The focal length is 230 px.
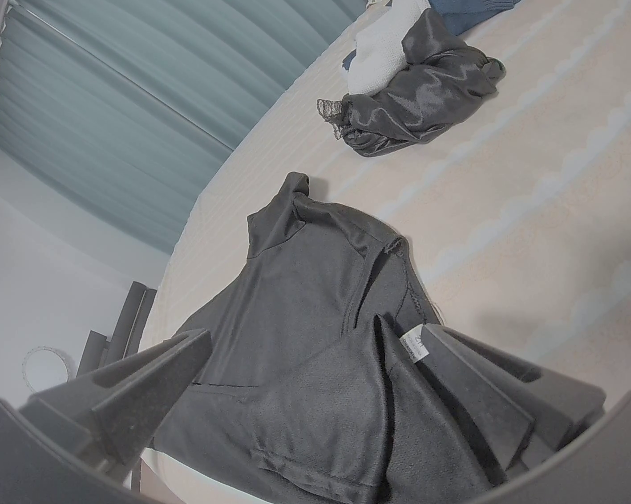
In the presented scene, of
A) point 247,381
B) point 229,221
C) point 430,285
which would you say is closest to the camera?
point 430,285

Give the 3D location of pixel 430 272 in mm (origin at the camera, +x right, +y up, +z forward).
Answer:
(84, -17, 161)

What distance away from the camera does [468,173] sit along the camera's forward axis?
16.2 cm

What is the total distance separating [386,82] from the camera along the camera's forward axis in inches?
8.79

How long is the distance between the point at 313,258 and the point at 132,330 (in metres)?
2.437

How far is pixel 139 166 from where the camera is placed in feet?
4.942

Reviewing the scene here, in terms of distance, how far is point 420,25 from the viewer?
0.518 feet

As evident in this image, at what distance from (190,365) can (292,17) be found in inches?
62.30

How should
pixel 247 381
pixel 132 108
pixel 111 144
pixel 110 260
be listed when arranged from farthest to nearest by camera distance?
pixel 110 260, pixel 111 144, pixel 132 108, pixel 247 381

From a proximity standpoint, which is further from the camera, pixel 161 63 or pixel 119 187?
pixel 119 187

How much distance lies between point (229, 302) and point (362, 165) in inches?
11.34

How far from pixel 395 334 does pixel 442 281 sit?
0.049 m

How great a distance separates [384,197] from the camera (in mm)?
224

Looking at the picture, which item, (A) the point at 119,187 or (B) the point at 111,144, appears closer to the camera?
(B) the point at 111,144

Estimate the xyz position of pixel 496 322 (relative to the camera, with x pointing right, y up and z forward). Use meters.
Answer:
(0.107, -0.045, 0.116)

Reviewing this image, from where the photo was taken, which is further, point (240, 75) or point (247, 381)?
point (240, 75)

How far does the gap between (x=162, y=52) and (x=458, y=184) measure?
5.619ft

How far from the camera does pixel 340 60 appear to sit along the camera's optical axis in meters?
0.551

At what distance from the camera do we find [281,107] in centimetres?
84.1

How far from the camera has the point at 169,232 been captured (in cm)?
216.3

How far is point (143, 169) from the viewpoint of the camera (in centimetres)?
153.9

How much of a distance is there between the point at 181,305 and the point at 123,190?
1.871 meters

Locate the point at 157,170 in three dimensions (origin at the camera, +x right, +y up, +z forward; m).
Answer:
(-1.300, 0.630, 1.569)
